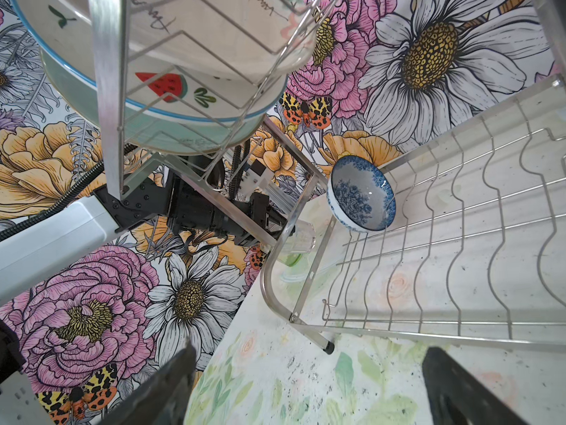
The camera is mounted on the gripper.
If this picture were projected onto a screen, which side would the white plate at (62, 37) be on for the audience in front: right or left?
Left.
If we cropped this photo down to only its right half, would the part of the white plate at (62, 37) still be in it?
No.
